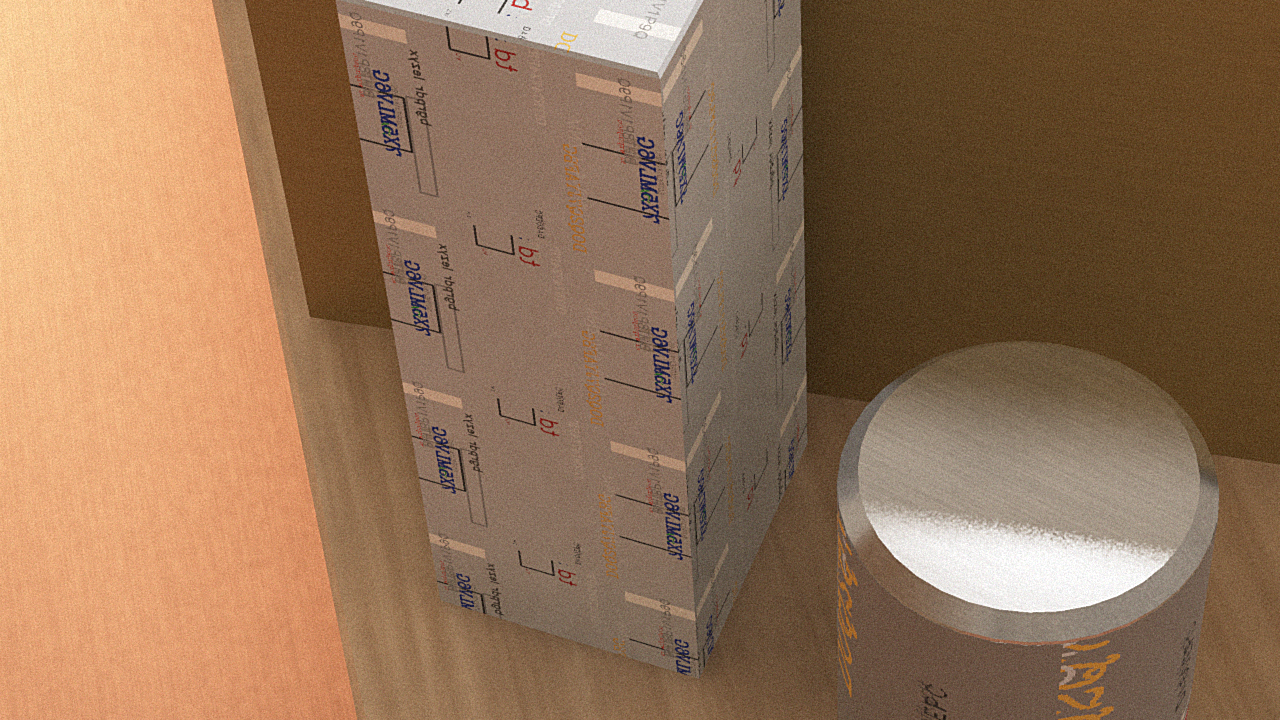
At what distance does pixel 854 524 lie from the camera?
58.9 centimetres

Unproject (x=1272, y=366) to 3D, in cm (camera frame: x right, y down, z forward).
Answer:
(14.6, 0.2, 70.2)

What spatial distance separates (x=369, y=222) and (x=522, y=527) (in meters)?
0.102

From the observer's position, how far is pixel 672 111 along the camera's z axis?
56.2 cm

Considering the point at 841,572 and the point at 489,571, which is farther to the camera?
the point at 489,571

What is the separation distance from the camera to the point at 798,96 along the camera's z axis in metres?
0.645

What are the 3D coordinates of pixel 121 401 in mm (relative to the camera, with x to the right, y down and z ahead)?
(-262, 21, 1544)

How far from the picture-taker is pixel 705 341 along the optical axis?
2.052 ft

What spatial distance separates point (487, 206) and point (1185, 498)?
0.146 m

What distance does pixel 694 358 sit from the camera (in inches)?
24.44

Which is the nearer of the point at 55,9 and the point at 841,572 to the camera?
the point at 841,572

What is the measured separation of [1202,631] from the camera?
27.51 inches

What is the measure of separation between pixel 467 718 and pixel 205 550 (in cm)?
80.6

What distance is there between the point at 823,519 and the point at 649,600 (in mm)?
63

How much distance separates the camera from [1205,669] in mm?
692

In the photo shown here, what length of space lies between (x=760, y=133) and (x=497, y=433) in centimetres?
8.8

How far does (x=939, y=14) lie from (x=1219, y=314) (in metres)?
0.106

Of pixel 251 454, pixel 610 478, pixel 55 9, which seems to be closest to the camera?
pixel 610 478

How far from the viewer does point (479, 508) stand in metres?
0.678

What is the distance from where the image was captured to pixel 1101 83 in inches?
25.47

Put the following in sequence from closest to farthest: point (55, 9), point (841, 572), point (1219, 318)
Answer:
point (841, 572) < point (1219, 318) < point (55, 9)

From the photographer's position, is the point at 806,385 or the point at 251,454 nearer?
the point at 806,385

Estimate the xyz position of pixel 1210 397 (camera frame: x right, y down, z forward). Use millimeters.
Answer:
(134, 9, 716)
